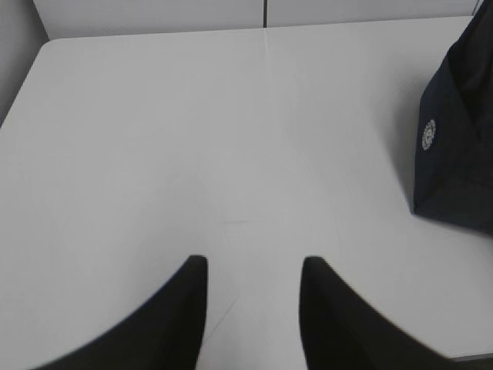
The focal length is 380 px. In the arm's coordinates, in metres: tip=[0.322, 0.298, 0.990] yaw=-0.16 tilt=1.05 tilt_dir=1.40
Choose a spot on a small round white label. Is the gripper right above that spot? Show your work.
Small round white label: at (429, 135)
Where the gripper would land: below the image
Gap right in the image ≈ 0.198 m
Gap up in the image ≈ 0.249 m
Image right, in the arm's axes = (cos(yaw), sin(yaw)) = (cos(-0.16), sin(-0.16)) = (0.987, -0.159)
Image up, in the arm's axes = (-sin(yaw), cos(yaw)) = (0.159, 0.987)
Move = gap right · image right + gap up · image up = 0.198 · (0.987, -0.159) + 0.249 · (0.159, 0.987) = (0.235, 0.214) m
Goal = tip + move = (0.322, 0.298) + (0.235, 0.214) = (0.557, 0.512) m
Length of the move = √(0.235² + 0.214²) = 0.318 m
Lined up (within 0.02 m)? 0.318 ≥ 0.02, so no
